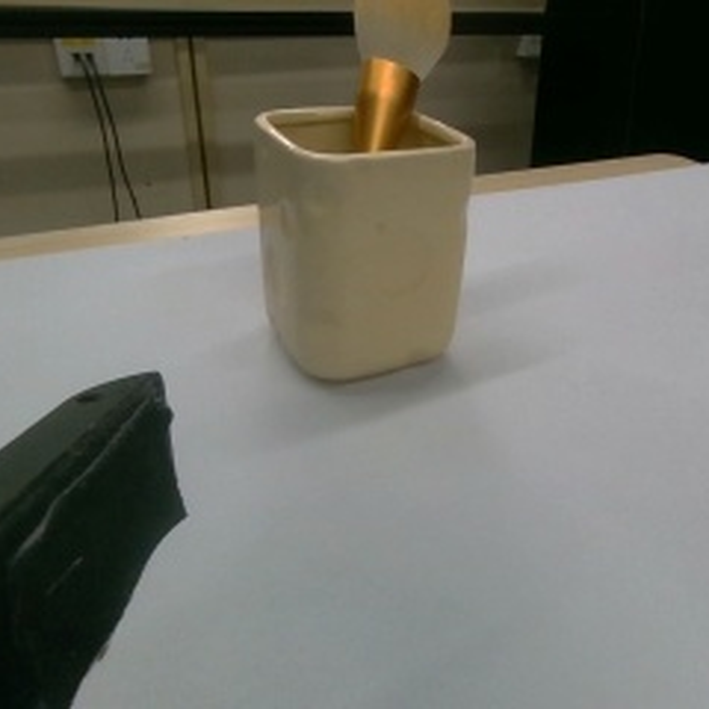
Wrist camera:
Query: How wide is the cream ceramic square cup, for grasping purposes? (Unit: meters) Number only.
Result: 0.095
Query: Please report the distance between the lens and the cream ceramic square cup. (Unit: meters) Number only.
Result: 0.256
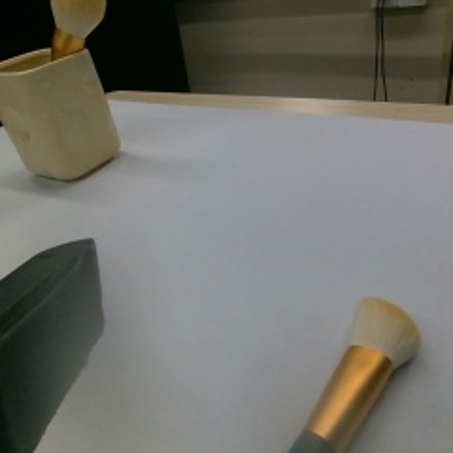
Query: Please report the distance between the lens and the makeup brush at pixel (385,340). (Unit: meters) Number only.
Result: 0.182
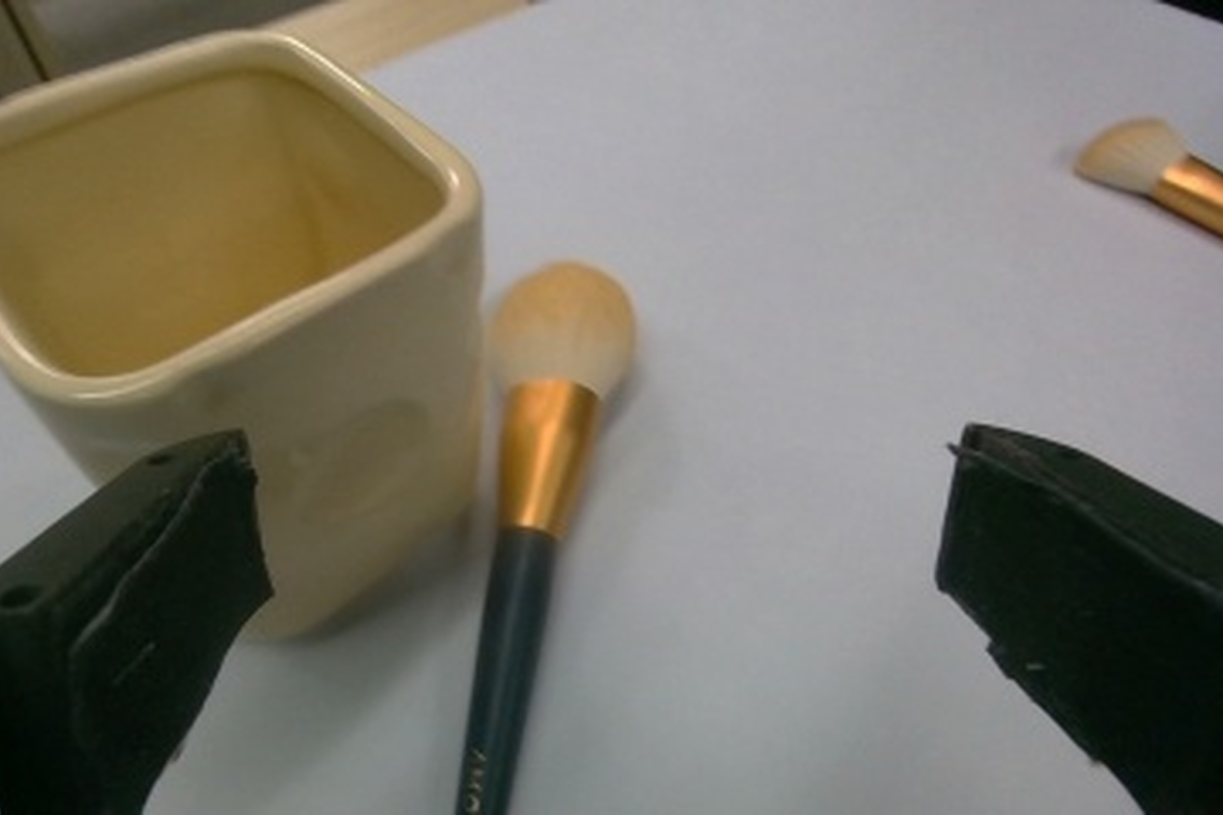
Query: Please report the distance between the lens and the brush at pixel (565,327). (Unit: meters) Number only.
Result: 0.222
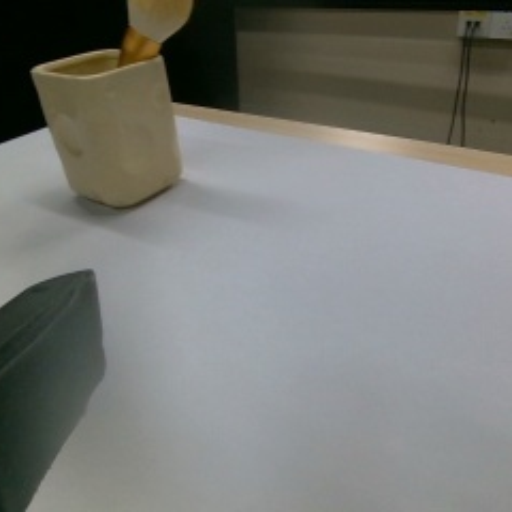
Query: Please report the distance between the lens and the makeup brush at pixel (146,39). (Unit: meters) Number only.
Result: 0.350
